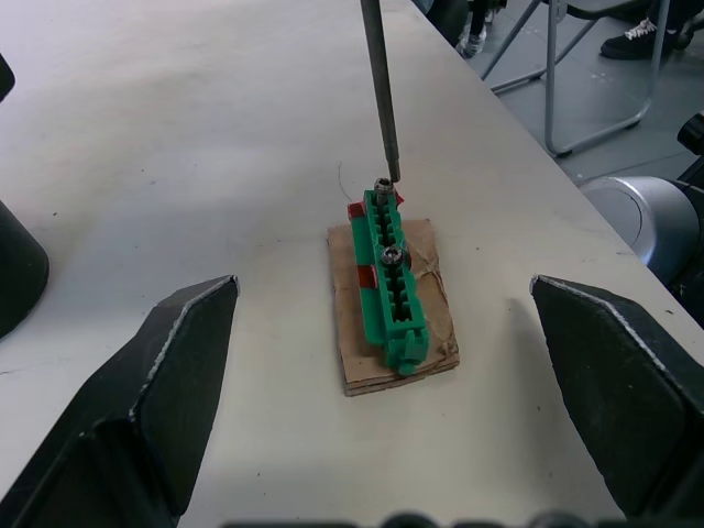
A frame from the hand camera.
### Report the depth value at pixel x=640, y=238. Give it in cm. Just the number.
25.1

### Along the viewing direction, how far away is pixel x=323, y=322? Give it in cm. Just the number.
10.9

### How far is it from pixel x=45, y=381 over to the green holder near x=387, y=276? Give it in cm. Just the number.
8.5

### How much distance separates the camera from the green holder near x=387, y=276? Give it in cm. Just the number.
10.1

### So which is further, pixel x=237, y=138 or pixel x=45, y=381?
pixel x=237, y=138

### Can you tell how far pixel x=221, y=391 is from the camera? Give it in cm. Just the number.
9.3

